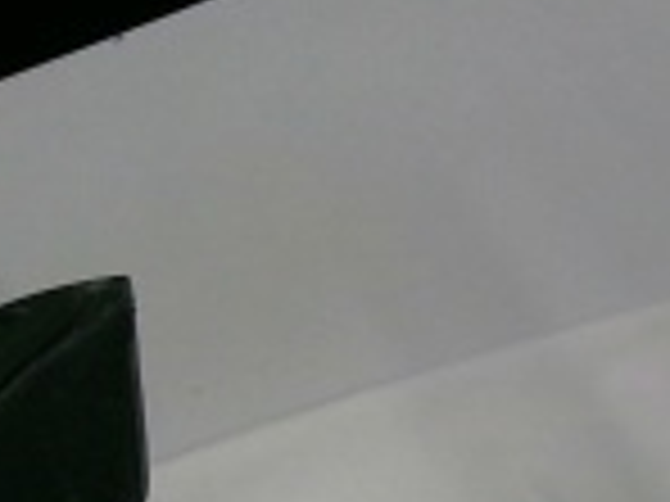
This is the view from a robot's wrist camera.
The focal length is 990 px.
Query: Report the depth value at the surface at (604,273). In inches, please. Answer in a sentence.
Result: It's roughly 10.6 in from the lens.
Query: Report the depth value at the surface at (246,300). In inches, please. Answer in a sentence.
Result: It's roughly 11.6 in from the lens.
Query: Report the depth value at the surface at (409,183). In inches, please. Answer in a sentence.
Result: It's roughly 12.1 in from the lens.
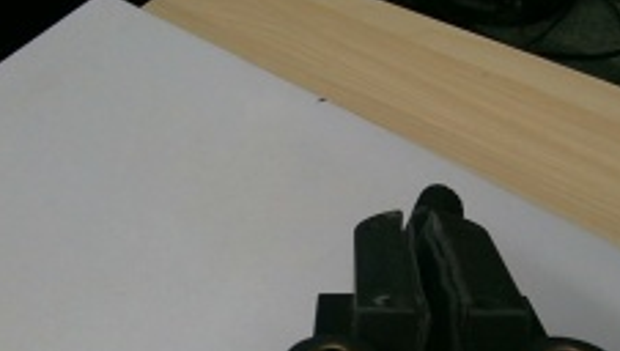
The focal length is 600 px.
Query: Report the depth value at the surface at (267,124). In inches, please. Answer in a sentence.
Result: It's roughly 11.6 in from the lens.
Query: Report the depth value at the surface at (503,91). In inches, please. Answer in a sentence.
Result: It's roughly 11.9 in from the lens.
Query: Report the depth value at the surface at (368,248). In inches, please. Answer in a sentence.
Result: It's roughly 3.6 in from the lens.
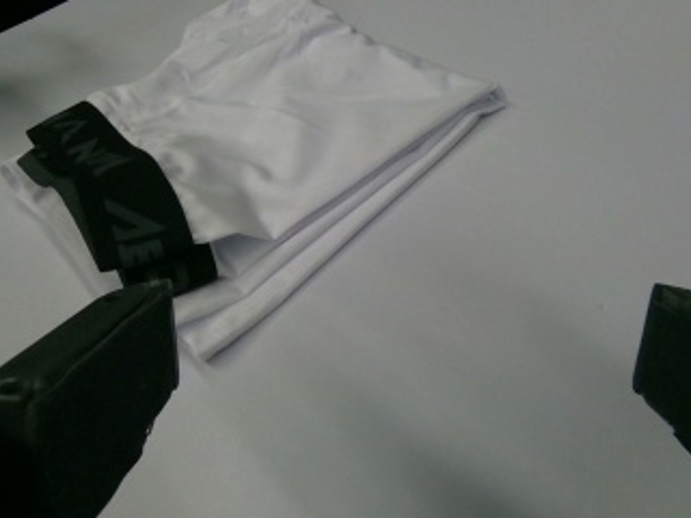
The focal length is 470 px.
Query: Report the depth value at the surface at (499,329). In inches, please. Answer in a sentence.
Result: It's roughly 6.6 in from the lens.
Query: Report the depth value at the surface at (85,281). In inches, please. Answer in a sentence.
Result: It's roughly 8.8 in from the lens.
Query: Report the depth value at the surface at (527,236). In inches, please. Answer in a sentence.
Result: It's roughly 7.5 in from the lens.
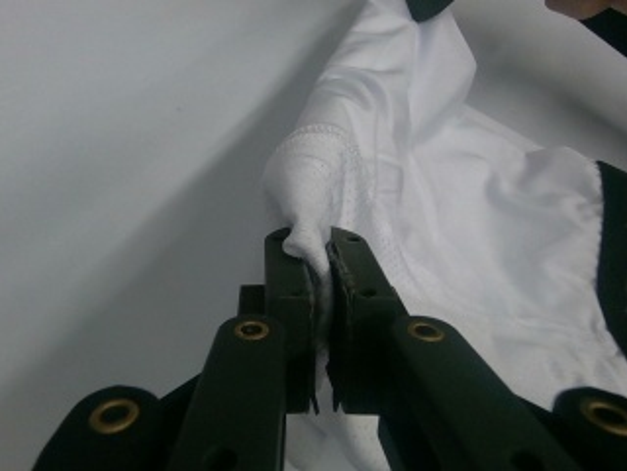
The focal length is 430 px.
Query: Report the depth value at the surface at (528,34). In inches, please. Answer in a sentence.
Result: It's roughly 14.4 in from the lens.
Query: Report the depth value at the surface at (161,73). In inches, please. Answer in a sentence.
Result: It's roughly 7.4 in from the lens.
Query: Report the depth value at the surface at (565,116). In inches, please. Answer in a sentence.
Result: It's roughly 12.8 in from the lens.
